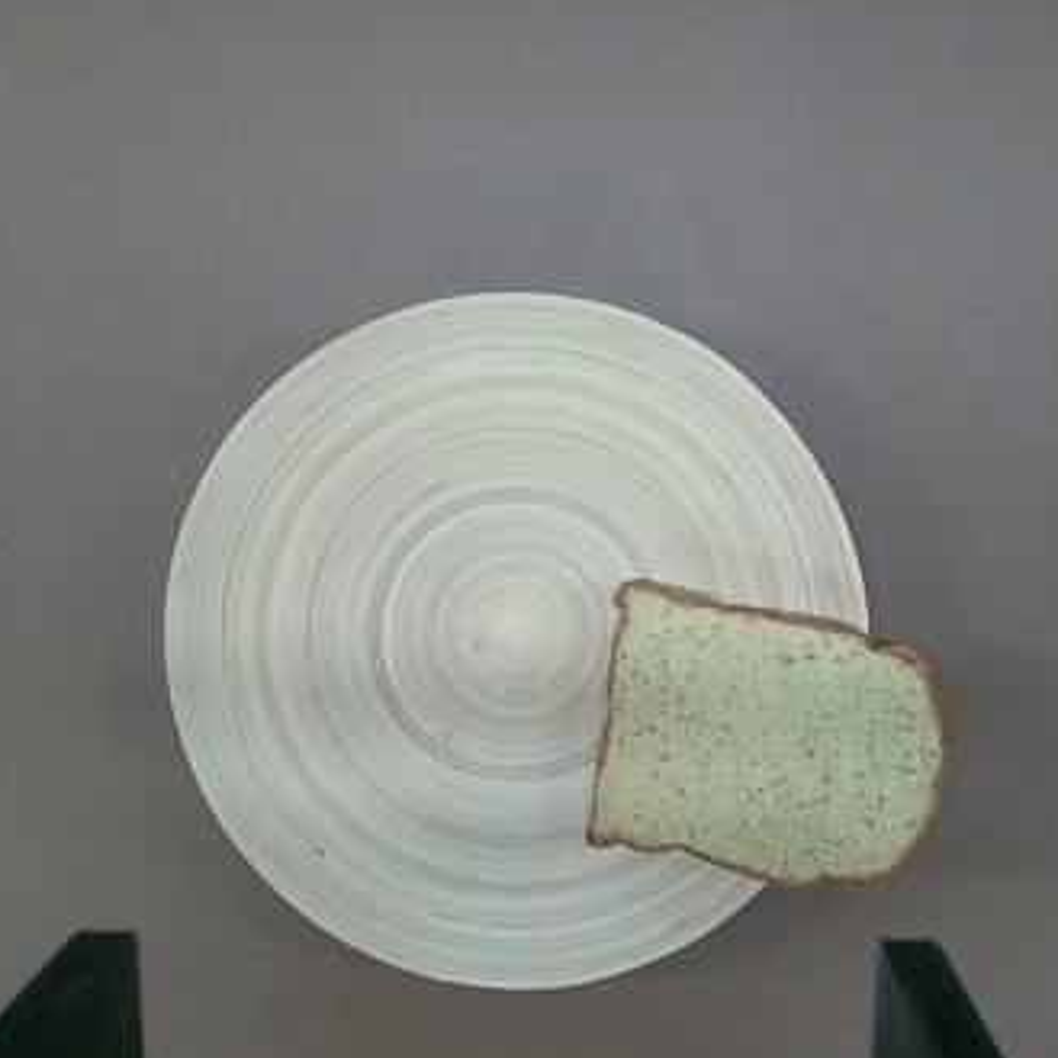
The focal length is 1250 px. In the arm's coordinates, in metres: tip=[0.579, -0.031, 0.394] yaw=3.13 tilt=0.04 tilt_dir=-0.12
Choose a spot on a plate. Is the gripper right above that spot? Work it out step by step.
Plate: at (413, 529)
Where the gripper would land: (607, 559)
Error right in the image ≈ -0.086 m
Error up in the image ≈ 0.015 m
Image right, in the arm's axes = (cos(yaw), sin(yaw)) = (cos(3.13), sin(3.13)) = (-1.000, 0.012)
Image up, in the arm's axes = (-sin(yaw), cos(yaw)) = (-0.012, -1.000)
Move = error right * image right + error up * image up = -0.086 * (-1.000, 0.012) + 0.015 * (-0.012, -1.000) = (0.086, -0.016) m
New position = tip + move = (0.579, -0.031) + (0.086, -0.016) = (0.665, -0.047) m
Distance to move = sqrt(0.086^2 + (-0.016)^2) = 0.087 m
Lined up (within 0.02 m)? 0.087 >= 0.02, so no
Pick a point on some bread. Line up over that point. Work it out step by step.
Bread: at (770, 738)
Where the gripper would land: (607, 559)
Error right in the image ≈ 0.067 m
Error up in the image ≈ -0.070 m
Image right, in the arm's axes = (cos(yaw), sin(yaw)) = (cos(3.13), sin(3.13)) = (-1.000, 0.012)
Image up, in the arm's axes = (-sin(yaw), cos(yaw)) = (-0.012, -1.000)
Move = error right * image right + error up * image up = 0.067 * (-1.000, 0.012) + (-0.070) * (-0.012, -1.000) = (-0.066, 0.071) m
New position = tip + move = (0.579, -0.031) + (-0.066, 0.071) = (0.513, 0.040) m
Distance to move = sqrt((-0.066)^2 + 0.071^2) = 0.097 m
Lined up before moving (within 0.02 m)? 0.097 >= 0.02, so no
